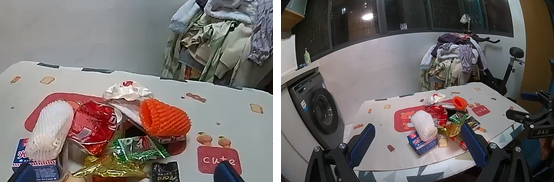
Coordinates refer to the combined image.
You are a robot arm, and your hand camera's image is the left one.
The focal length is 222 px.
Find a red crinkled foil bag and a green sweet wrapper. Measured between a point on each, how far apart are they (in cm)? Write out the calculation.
Red crinkled foil bag: at (93, 128), depth ~ 42.3 cm
Green sweet wrapper: at (140, 148), depth ~ 39.1 cm
Gap across the image ~ 9.4 cm
Depth gap = 42.3 - 39.1 = 3.2 cm
Straight-line distance = sqrt(gap across the image**2 + depth gap**2) = sqrt(9.4**2 + 3.2**2) = 9.9 cm
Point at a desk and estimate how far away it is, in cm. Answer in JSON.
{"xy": [251, 124], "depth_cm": 50.7}
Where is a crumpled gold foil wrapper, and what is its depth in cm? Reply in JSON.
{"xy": [111, 169], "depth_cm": 32.3}
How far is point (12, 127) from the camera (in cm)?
48.6
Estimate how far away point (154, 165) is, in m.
0.387
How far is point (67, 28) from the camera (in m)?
1.260
